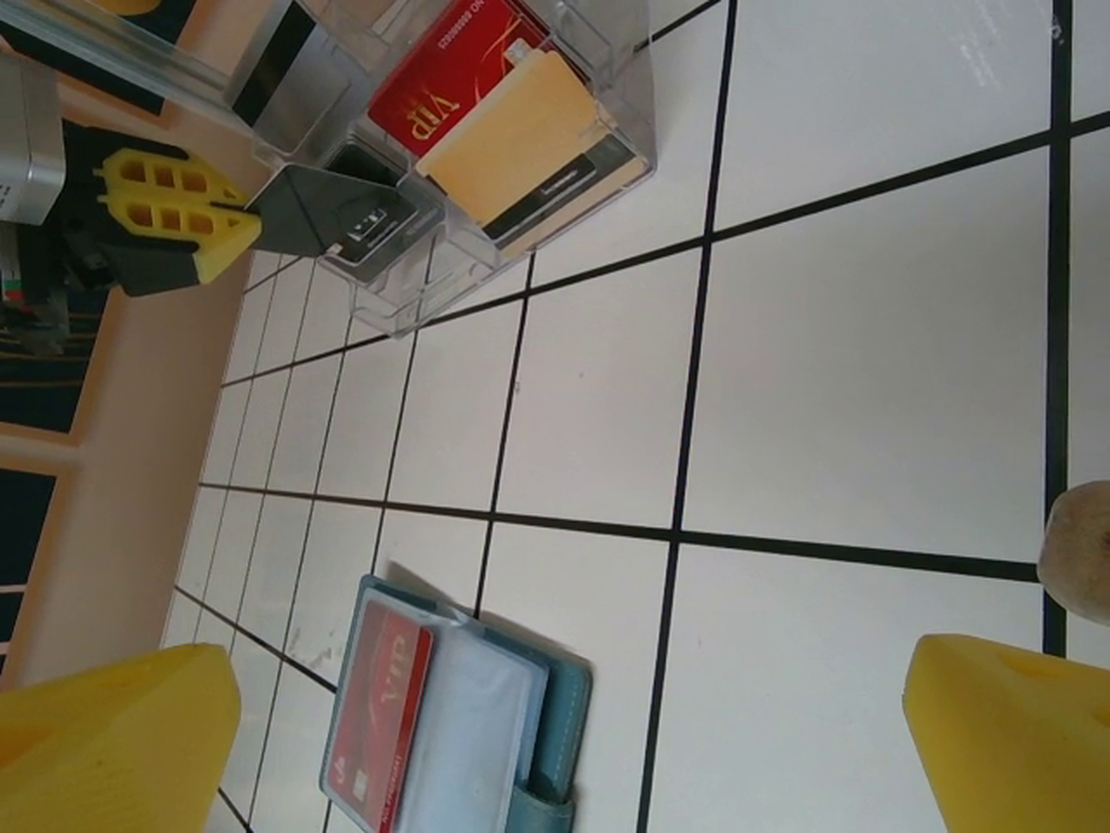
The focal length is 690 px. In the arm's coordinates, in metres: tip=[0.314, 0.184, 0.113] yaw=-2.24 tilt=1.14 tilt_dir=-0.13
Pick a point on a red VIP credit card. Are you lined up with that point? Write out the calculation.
Red VIP credit card: at (479, 39)
Where the gripper would land if lowered straight down: (904, 694)
Error right in the picture ≈ -0.072 m
Error up in the picture ≈ 0.228 m
Picture right, in the arm's axes = (cos(yaw), sin(yaw)) = (cos(-2.24), sin(-2.24)) = (-0.620, -0.784)
Picture up, in the arm's axes = (-sin(yaw), cos(yaw)) = (0.784, -0.620)
Move = error right · picture right + error up · picture up = -0.072 · (-0.620, -0.784) + 0.228 · (0.784, -0.620) = (0.223, -0.085) m
Target = tip + move = (0.314, 0.184) + (0.223, -0.085) = (0.537, 0.099) m
Distance to move = √(0.223² + (-0.085)²) = 0.239 m
Lined up (within 0.02 m)? 0.239 ≥ 0.02, so no
